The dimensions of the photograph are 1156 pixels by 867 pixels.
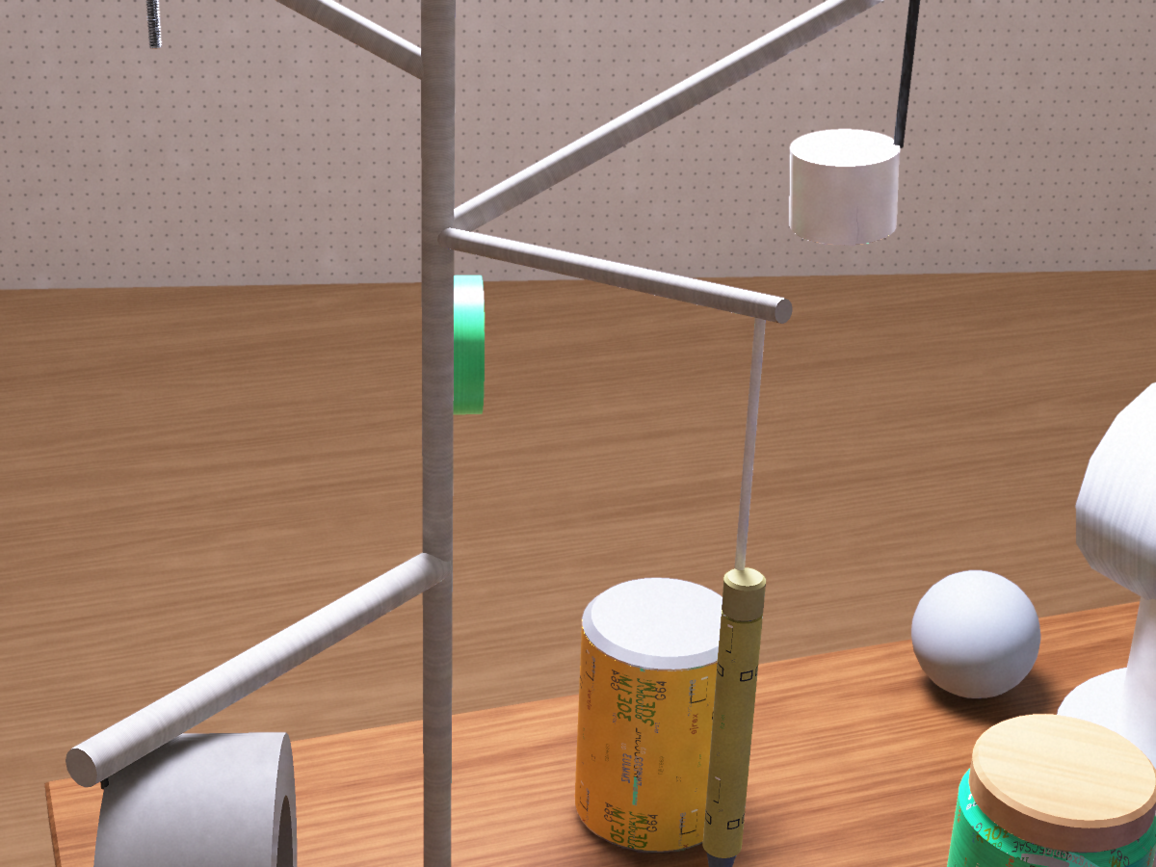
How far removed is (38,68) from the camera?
3.11 meters

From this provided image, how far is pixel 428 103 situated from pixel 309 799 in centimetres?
44.4

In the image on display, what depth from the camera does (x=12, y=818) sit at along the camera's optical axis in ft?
6.71

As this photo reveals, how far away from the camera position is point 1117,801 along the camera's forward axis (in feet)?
2.35

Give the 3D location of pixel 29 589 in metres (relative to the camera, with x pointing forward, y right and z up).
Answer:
(2.443, -0.689, -0.195)

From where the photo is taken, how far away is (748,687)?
56.0cm

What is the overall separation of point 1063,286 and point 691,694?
8.942ft

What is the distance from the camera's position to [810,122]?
10.869 ft

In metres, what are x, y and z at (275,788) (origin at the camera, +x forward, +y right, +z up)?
(0.552, -0.086, -0.101)

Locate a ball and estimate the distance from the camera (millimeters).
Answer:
[976, 634], 990 millimeters

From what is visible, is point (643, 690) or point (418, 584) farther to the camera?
point (643, 690)

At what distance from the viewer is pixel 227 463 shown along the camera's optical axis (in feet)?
9.03

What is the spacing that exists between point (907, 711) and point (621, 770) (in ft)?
0.66

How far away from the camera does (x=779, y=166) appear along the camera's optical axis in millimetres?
3342

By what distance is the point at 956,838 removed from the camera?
0.75 m

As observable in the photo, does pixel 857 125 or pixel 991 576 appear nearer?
pixel 991 576

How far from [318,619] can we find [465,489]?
6.861ft

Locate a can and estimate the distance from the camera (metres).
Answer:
(646,713), 0.867 metres

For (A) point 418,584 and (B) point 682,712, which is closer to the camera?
(A) point 418,584
